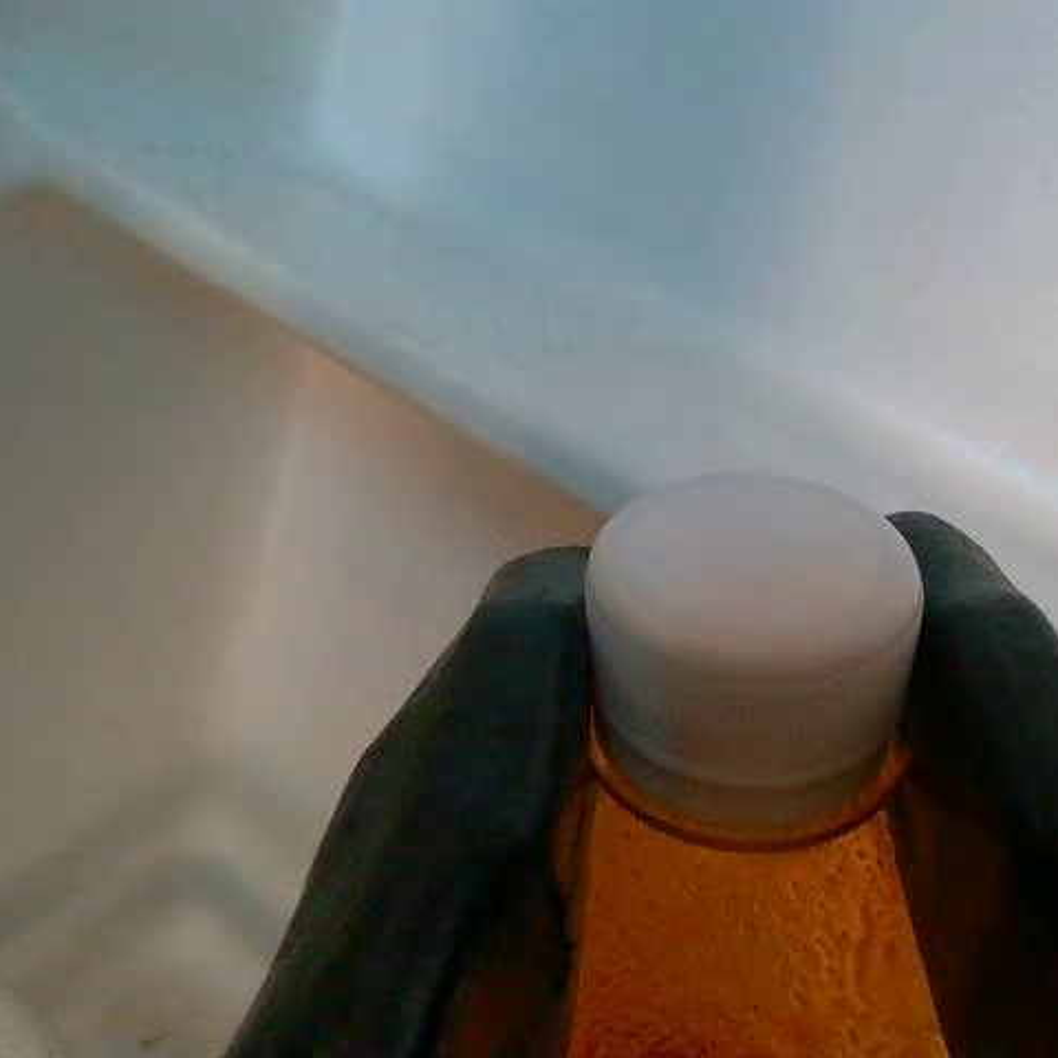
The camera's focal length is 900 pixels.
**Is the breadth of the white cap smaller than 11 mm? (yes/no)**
No.

